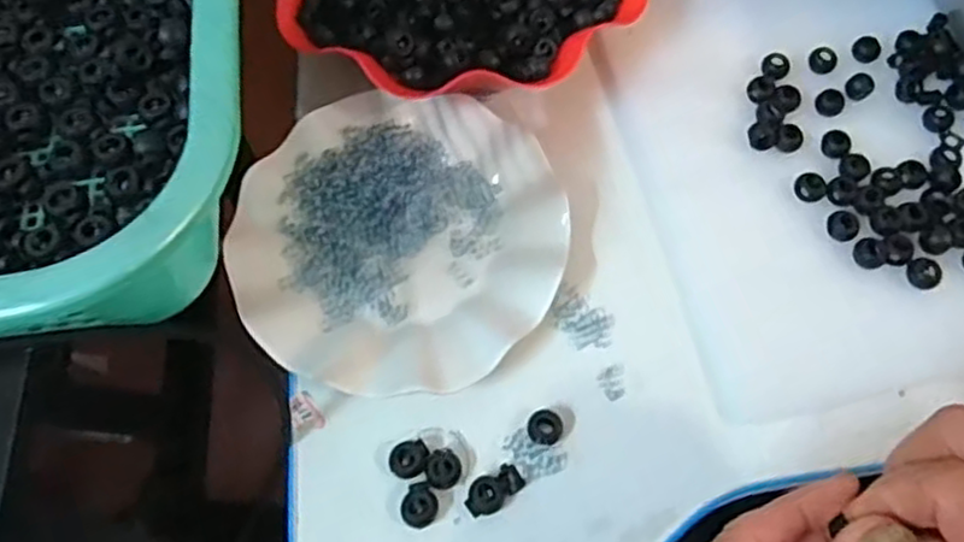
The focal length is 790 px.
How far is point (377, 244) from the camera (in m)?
0.43
